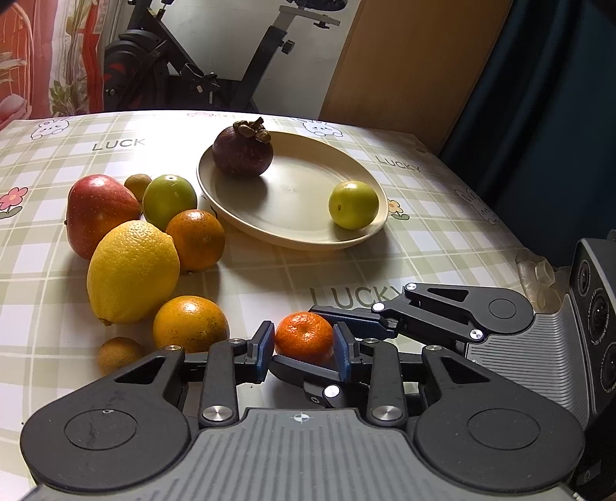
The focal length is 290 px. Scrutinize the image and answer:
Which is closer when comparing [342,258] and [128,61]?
[342,258]

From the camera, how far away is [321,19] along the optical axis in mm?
681

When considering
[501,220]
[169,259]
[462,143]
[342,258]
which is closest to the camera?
[169,259]

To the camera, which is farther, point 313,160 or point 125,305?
point 313,160

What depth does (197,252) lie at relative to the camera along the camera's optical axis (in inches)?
7.11

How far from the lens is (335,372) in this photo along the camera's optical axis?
0.128m

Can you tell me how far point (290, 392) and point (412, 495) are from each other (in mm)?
134

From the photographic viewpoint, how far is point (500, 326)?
5.08 inches

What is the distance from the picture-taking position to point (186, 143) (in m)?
0.321

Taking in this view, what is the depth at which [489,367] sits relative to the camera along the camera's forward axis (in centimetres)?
11.2

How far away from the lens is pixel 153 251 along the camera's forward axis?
143 mm

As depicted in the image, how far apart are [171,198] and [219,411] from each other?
0.565 ft

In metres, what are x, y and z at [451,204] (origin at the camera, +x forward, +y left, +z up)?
(0.403, -0.232, 0.087)

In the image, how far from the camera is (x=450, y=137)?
1.968ft

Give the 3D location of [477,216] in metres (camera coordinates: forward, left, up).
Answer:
(0.410, -0.290, 0.073)

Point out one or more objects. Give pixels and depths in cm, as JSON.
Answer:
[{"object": "green citrus", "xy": [169, 198], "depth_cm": 19.3}, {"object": "lemon", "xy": [130, 273], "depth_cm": 13.2}, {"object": "cream plate", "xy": [292, 227], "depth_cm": 25.7}, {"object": "mandarin", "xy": [303, 337], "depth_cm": 14.7}, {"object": "red apple", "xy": [96, 212], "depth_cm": 14.7}, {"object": "mangosteen", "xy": [242, 148], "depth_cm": 25.1}]

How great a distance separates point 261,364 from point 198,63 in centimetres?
141.0

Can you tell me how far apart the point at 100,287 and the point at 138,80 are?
3.747 ft
